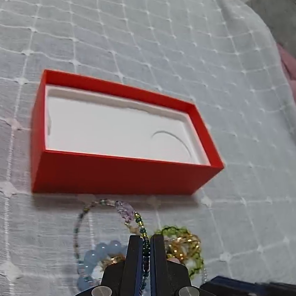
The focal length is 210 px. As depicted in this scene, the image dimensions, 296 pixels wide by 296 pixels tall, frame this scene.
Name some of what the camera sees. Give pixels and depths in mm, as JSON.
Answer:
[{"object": "open red box", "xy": [115, 178], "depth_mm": 214}]

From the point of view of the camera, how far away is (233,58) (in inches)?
27.76

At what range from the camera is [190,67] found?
565 millimetres

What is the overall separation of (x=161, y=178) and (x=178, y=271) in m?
0.143

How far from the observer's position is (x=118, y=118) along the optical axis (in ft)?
0.809

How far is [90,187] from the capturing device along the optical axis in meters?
0.215

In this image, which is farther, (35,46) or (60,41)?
(60,41)

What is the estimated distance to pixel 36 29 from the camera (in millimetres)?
353

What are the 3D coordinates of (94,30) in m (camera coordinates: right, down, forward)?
(-0.104, -0.233, 0.453)

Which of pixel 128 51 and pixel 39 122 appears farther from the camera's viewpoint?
pixel 128 51

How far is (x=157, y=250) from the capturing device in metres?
0.104

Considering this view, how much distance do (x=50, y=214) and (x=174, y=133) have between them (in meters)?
0.160

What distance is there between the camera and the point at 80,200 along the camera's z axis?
0.705 ft

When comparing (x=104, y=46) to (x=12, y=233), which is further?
(x=104, y=46)

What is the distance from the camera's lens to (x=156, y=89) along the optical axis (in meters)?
0.409

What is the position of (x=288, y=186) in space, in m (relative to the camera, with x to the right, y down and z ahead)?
(0.273, 0.069, 0.431)

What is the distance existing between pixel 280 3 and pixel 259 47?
0.902 metres

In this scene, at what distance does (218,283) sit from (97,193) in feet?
0.457
